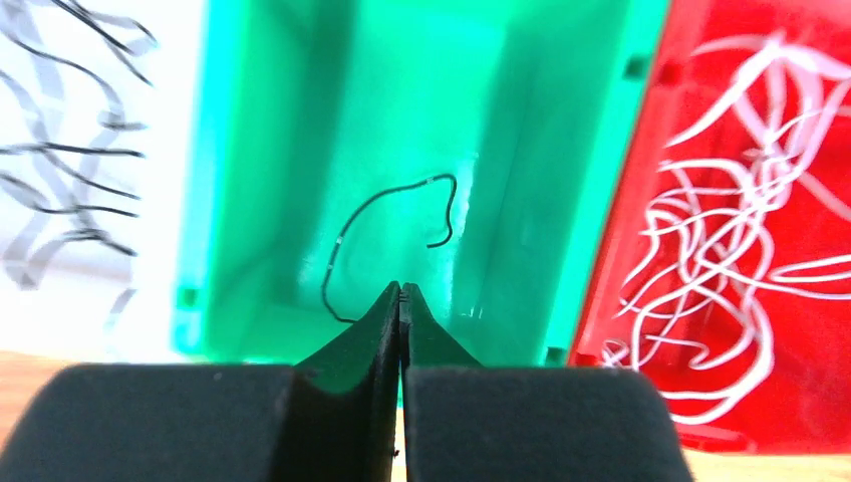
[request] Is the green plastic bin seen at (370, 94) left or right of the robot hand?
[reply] left
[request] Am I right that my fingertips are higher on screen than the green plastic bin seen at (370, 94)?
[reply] no
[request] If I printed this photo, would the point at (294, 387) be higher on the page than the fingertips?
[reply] no
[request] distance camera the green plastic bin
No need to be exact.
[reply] roughly 19 cm
